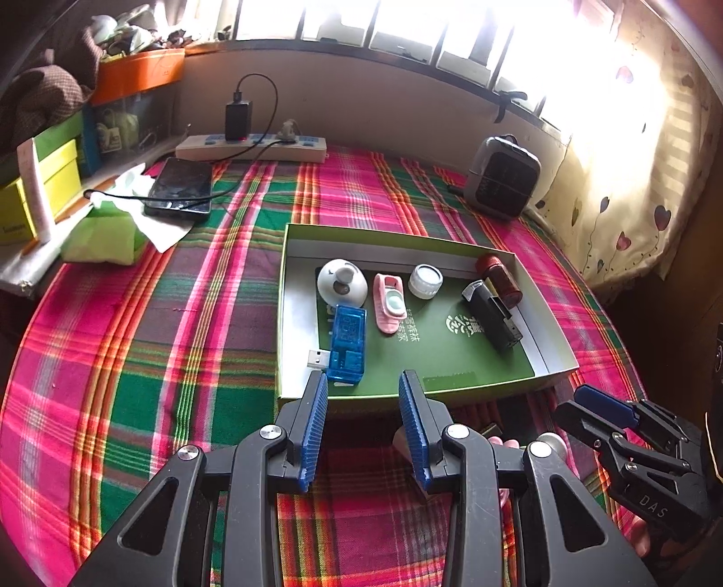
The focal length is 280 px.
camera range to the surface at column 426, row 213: 0.362 m
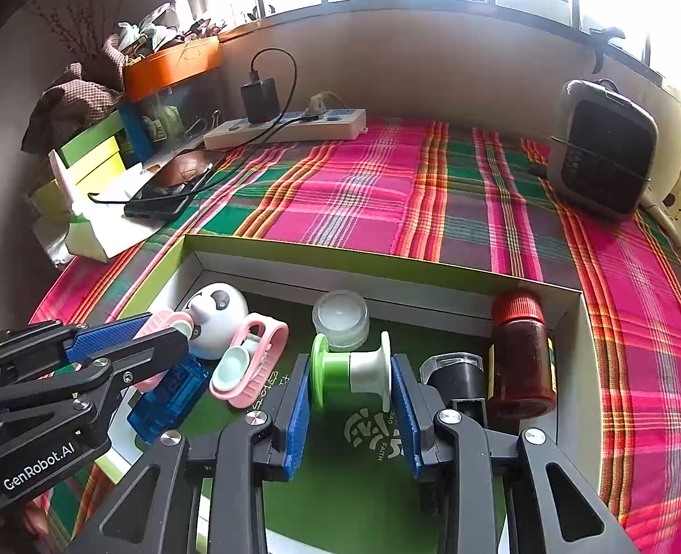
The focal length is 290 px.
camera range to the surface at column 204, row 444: 0.067 m
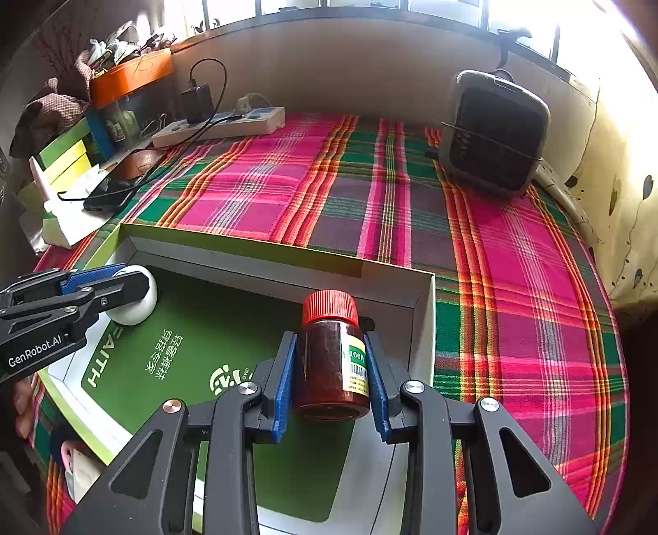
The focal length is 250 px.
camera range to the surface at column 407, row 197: 0.222 m
